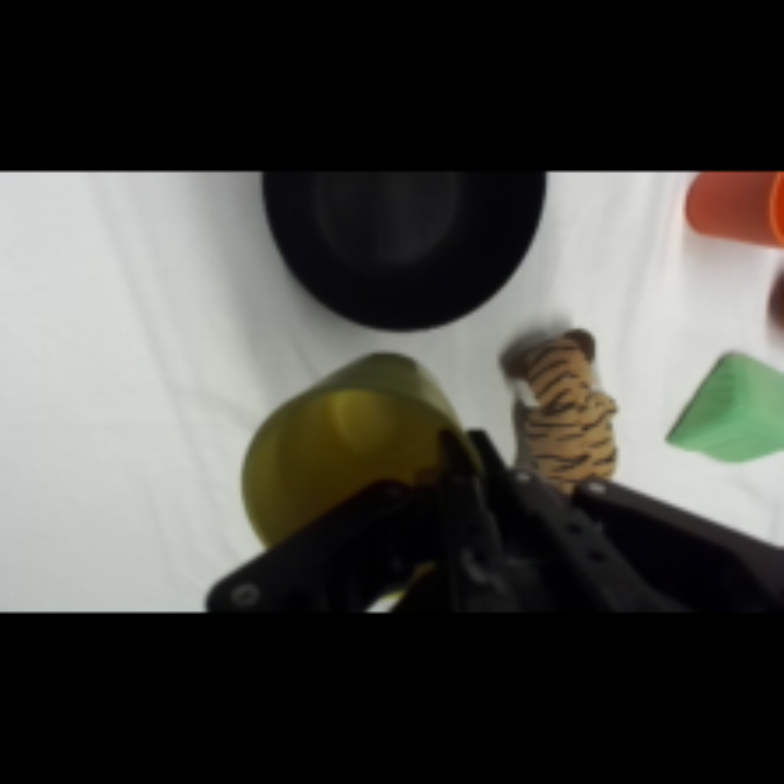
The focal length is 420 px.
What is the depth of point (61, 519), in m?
0.371
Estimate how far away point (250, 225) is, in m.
0.311
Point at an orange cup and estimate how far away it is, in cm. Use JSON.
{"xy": [729, 204], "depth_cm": 30.7}
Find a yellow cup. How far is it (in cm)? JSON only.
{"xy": [383, 418], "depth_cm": 20.5}
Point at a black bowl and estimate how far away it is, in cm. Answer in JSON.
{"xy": [397, 250], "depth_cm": 32.8}
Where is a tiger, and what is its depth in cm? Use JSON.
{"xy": [568, 435], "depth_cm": 33.0}
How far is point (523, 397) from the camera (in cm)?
34.5
